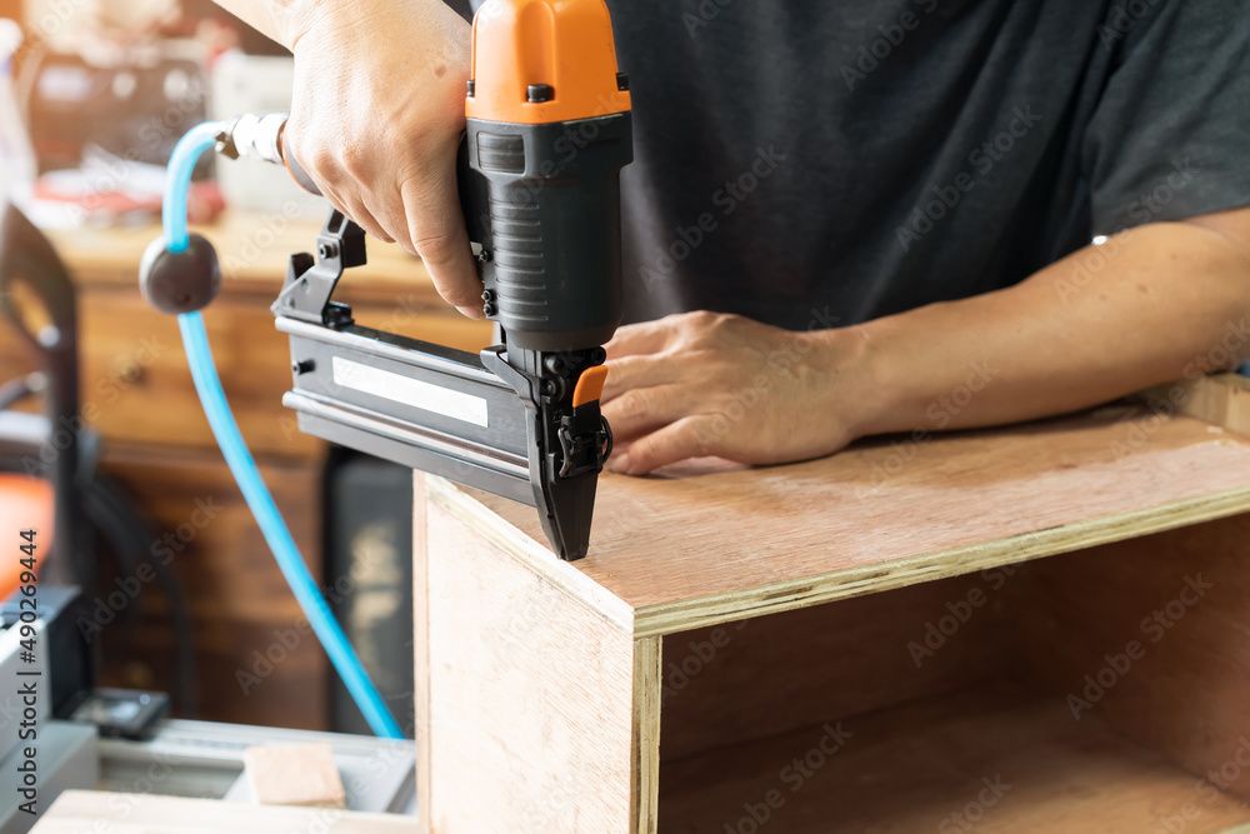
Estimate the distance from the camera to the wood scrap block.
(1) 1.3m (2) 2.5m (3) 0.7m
1

